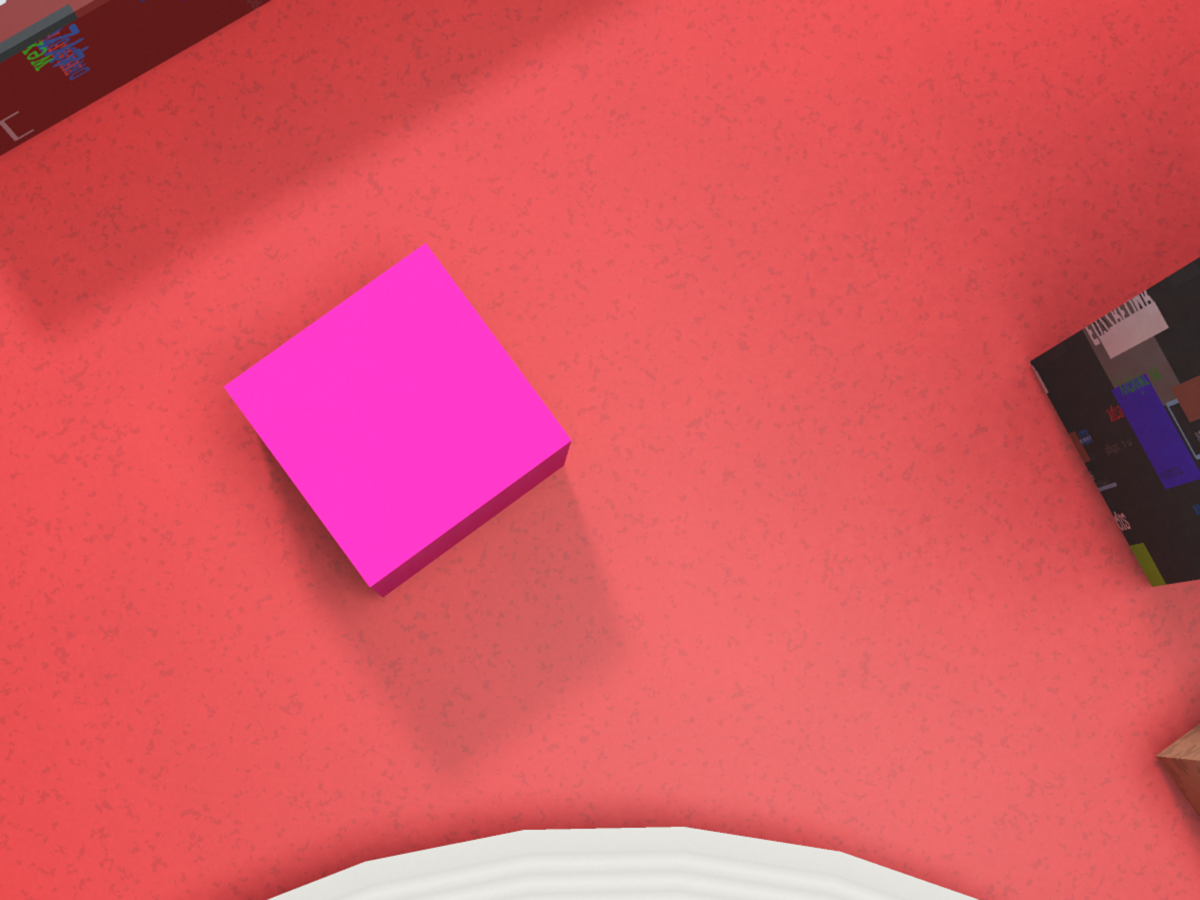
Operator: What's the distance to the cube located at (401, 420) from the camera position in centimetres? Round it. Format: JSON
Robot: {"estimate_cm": 29}
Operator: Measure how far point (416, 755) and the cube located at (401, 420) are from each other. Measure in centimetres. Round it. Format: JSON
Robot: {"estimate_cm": 6}
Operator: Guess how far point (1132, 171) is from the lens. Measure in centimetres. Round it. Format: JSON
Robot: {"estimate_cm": 34}
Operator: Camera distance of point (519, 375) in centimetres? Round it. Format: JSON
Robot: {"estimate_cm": 29}
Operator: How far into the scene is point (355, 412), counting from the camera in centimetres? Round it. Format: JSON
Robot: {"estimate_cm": 29}
